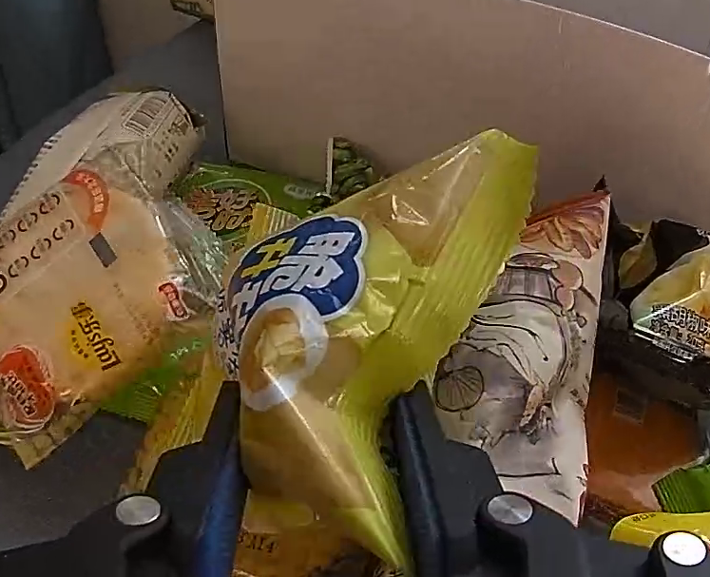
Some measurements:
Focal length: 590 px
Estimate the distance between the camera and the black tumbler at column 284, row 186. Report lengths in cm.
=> I'd need a view that shows the black tumbler, and this one doesn't.
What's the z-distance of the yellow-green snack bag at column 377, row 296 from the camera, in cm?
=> 11 centimetres
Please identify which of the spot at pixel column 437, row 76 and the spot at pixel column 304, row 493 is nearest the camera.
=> the spot at pixel column 304, row 493
